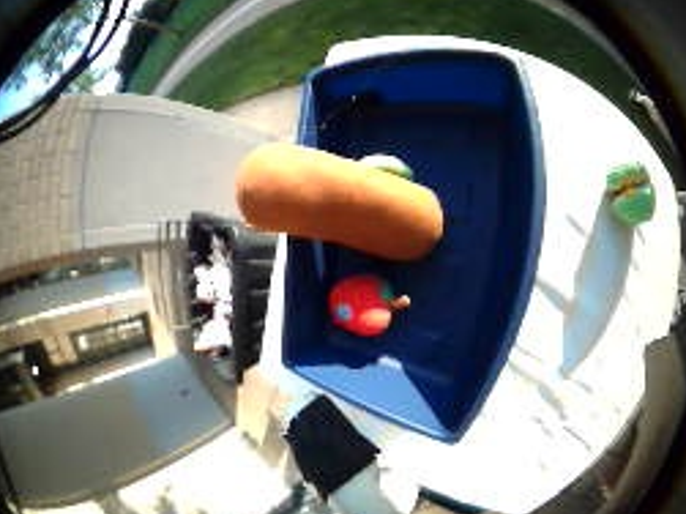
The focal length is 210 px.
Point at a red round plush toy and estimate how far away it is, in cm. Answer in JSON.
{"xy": [362, 304], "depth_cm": 22.4}
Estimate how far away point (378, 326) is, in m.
0.22
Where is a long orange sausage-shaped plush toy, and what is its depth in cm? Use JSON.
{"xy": [343, 200], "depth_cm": 14.9}
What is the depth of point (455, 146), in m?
0.19
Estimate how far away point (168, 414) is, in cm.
246.0
